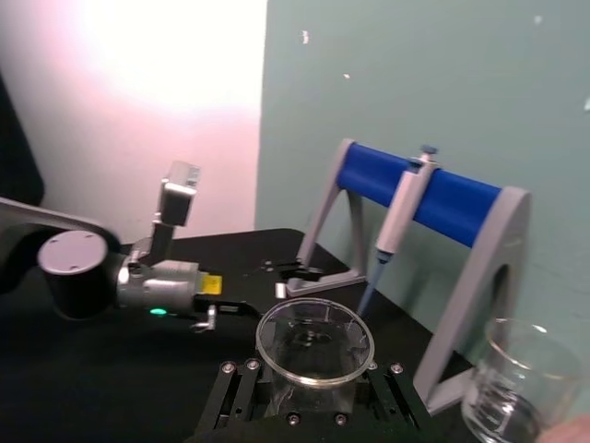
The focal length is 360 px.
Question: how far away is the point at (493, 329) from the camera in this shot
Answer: 41.1 cm

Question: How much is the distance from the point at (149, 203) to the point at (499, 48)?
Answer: 89.9 cm

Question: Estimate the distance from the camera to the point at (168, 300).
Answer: 37.3 cm

